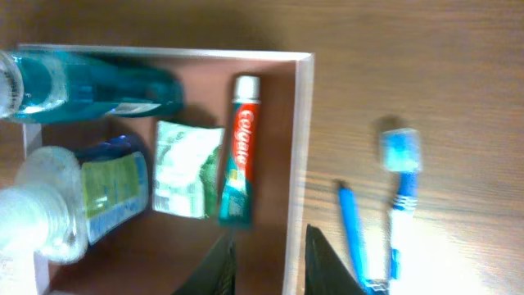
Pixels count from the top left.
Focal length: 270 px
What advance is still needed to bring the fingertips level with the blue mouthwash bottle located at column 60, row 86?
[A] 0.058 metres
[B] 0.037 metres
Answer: A
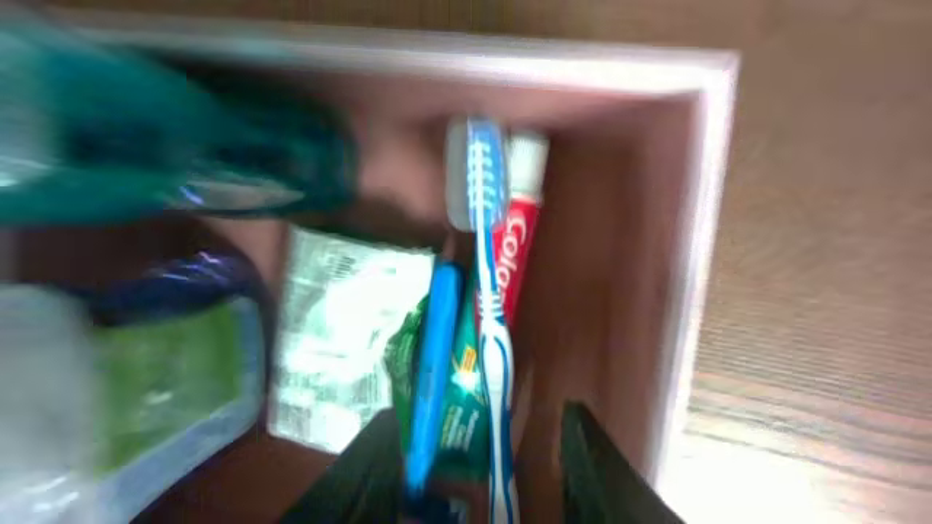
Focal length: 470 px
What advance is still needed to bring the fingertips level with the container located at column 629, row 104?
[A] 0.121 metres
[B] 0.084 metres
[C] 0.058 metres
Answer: C
